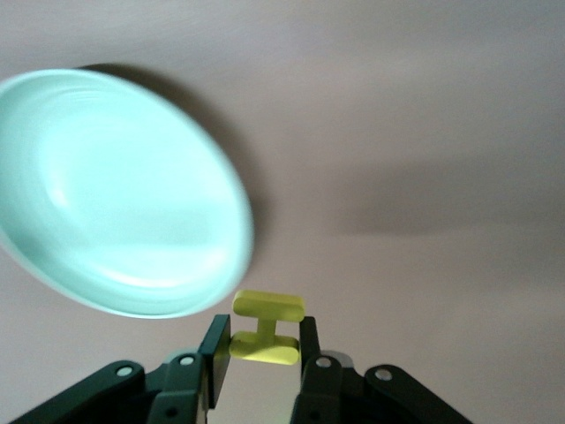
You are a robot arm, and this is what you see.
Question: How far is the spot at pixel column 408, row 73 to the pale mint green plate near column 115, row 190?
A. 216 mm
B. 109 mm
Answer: A. 216 mm

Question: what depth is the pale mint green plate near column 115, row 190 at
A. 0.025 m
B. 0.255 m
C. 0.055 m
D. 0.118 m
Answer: B. 0.255 m

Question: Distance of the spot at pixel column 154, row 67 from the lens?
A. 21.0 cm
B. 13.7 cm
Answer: A. 21.0 cm

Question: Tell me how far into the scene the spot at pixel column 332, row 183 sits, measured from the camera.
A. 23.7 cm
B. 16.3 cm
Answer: A. 23.7 cm

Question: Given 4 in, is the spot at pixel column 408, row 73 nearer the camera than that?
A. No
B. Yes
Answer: A. No

